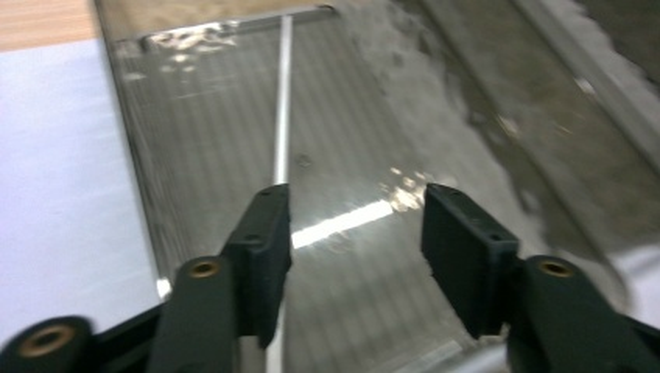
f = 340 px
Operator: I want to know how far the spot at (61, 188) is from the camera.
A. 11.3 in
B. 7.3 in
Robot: B
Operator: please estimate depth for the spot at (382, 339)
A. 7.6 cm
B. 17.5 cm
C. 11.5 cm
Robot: B
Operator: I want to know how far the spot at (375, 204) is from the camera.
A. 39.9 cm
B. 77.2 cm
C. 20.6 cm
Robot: C
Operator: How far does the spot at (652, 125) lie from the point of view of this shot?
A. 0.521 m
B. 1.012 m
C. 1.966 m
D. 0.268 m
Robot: D
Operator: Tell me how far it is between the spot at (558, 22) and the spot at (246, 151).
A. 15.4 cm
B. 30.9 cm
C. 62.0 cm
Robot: B
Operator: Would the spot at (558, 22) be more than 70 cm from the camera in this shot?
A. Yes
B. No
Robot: B
